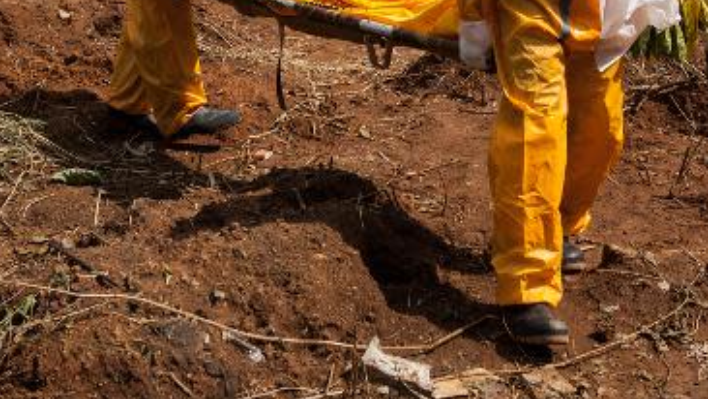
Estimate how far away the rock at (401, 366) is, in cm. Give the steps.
Edge pixels: (364, 349), (435, 388)
Real size ≈ 21.5 cm
Apparent size = √((435 - 364)² + (388 - 349)²) = 81 px
Focal length ≈ 1390 px
Depth = focal length · real size / apparent size = 1390 · 21.5 / 81 = 369.0 cm
